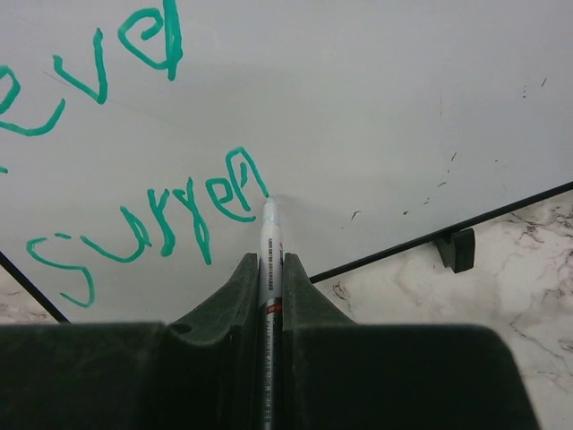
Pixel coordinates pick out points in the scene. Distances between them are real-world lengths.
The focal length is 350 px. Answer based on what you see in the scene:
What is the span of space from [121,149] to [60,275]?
0.301 feet

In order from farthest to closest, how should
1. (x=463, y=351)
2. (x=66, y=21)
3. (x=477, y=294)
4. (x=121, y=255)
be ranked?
(x=477, y=294), (x=121, y=255), (x=66, y=21), (x=463, y=351)

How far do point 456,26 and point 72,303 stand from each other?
0.873 feet

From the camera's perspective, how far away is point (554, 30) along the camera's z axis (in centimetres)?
17.3

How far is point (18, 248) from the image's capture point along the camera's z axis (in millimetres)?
197

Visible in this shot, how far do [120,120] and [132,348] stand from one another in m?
0.166

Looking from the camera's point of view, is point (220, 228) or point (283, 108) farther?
point (220, 228)

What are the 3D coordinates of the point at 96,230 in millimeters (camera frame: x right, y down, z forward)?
(-109, 8, 198)

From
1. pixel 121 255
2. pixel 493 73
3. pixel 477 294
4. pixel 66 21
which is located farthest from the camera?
pixel 477 294

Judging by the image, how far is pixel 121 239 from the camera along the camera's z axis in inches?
7.95

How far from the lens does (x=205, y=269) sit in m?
0.218

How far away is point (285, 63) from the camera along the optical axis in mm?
167

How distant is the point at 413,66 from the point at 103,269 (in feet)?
0.677

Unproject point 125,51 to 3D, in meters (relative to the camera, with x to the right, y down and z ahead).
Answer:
(-0.074, -0.075, 0.157)

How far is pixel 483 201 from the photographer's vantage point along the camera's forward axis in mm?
215

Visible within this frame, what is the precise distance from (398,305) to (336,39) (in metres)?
0.173

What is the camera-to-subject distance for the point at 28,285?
0.685ft

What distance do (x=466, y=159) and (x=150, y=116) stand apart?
0.567ft

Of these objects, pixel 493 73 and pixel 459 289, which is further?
pixel 459 289

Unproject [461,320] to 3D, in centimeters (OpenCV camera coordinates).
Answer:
(11.7, 7.0, 23.7)

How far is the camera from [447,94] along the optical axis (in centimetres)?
18.2

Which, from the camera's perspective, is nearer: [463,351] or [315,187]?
[463,351]

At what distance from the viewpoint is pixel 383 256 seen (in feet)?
0.747
